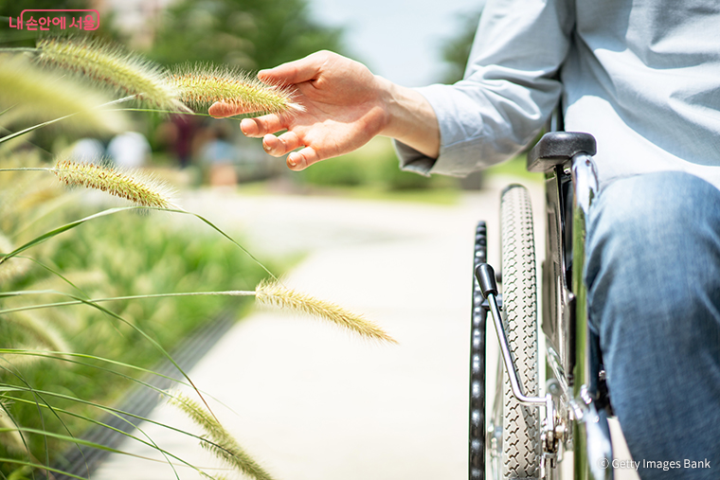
Q: Teleop here, how wide is the pennisetum grass at [111, 69] so I can set the jaws? Tell me briefly.
A: Around 32 mm, I'd say.
Q: I'm curious how long the pennisetum grass at [111, 69] is. Tell me briefly.
A: 135 mm.
Q: Find the depth of the wheelchair brake lever. Tell me briefly.
A: It's about 624 mm away.
